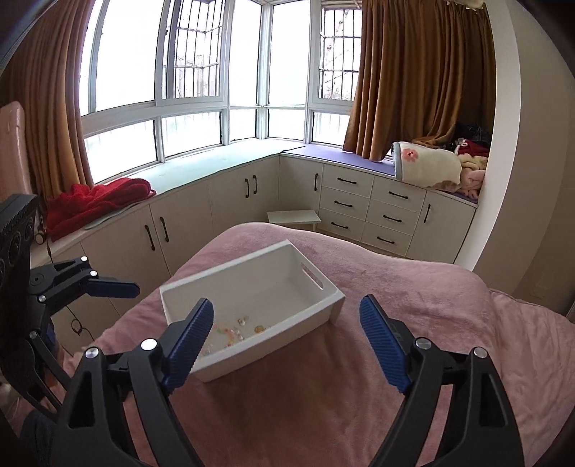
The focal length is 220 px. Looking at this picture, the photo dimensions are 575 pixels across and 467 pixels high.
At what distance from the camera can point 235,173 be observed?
4.048ft

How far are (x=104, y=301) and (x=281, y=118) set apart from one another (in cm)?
220.1

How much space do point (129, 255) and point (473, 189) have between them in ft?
6.264

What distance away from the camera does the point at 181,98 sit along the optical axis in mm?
1255

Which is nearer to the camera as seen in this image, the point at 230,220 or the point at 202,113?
the point at 230,220

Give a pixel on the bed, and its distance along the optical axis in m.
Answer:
(431, 323), 0.369 m

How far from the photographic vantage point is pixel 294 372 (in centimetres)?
33.3

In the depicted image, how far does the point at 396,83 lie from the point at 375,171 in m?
0.843

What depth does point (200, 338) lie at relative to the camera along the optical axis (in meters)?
0.098

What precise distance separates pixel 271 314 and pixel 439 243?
1.332 m

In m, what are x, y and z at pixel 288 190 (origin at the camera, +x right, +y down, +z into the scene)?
(0.008, -0.370, 1.674)

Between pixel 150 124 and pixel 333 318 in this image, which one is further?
pixel 150 124

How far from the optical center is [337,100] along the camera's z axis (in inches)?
66.25

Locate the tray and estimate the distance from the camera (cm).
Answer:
(334, 298), 35.8 cm

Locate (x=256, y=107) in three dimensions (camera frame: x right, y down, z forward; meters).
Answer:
(-0.324, -1.372, 2.000)

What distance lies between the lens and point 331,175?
1.445m

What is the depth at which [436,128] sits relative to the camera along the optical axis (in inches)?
48.87

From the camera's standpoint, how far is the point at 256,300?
47.3 cm

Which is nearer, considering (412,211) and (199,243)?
(199,243)
